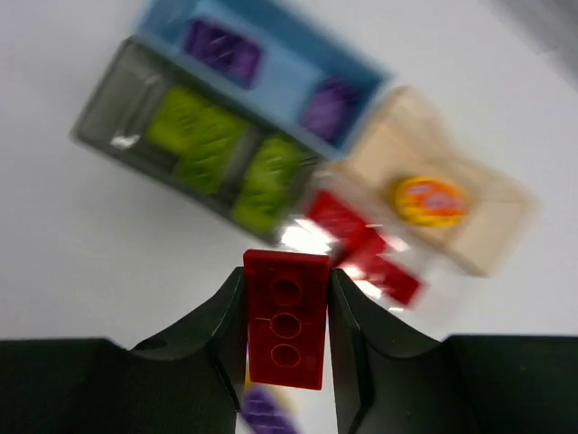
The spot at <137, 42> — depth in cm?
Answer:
~23.9 cm
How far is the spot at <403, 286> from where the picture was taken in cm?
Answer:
~33.3 cm
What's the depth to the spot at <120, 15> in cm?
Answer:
~29.0 cm
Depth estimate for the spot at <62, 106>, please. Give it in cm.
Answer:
~28.8 cm
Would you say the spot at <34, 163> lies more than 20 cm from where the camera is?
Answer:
Yep
